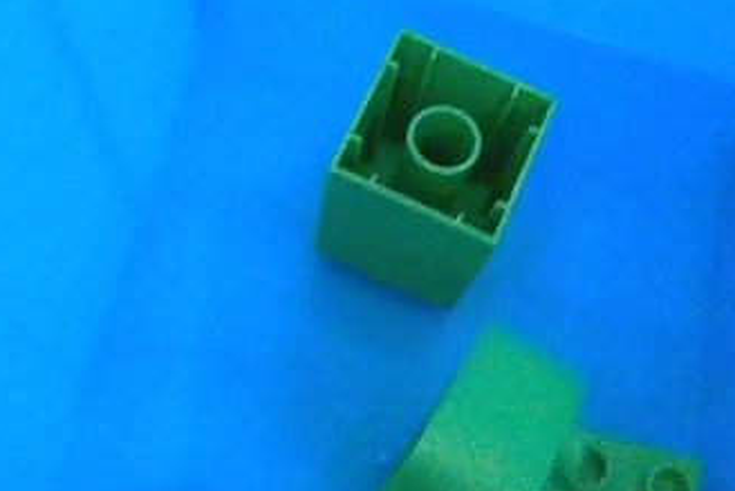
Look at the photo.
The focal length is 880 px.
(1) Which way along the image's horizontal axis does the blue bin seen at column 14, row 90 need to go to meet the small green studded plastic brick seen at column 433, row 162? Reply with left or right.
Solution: Right
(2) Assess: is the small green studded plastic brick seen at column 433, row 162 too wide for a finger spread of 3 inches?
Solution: No
